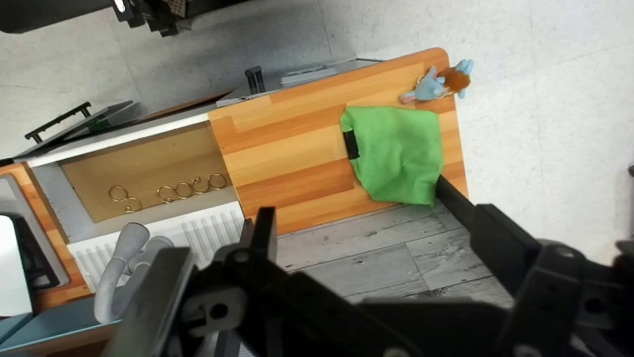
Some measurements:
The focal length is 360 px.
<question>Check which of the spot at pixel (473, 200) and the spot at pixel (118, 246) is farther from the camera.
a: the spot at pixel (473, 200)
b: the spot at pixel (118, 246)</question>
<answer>a: the spot at pixel (473, 200)</answer>
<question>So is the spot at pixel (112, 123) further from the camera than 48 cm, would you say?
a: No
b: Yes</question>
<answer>b: Yes</answer>
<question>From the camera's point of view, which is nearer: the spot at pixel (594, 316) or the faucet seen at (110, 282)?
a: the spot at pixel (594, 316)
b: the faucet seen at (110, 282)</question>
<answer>a: the spot at pixel (594, 316)</answer>
